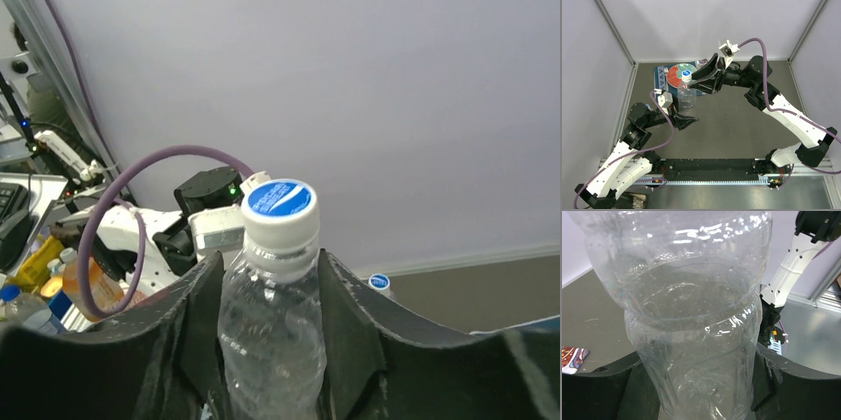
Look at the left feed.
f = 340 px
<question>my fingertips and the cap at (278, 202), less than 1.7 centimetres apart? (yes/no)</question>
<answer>No.</answer>
